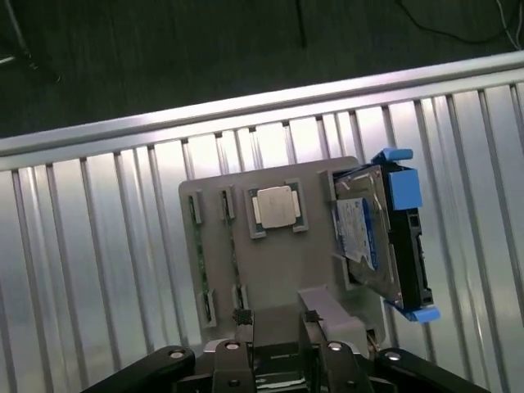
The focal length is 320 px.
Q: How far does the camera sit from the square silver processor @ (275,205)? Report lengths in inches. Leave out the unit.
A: 13.9
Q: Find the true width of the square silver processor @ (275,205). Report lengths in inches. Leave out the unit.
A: 1.9
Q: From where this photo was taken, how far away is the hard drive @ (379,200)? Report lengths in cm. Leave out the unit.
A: 23.0
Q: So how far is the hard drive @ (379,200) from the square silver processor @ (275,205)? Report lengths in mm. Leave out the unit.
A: 141
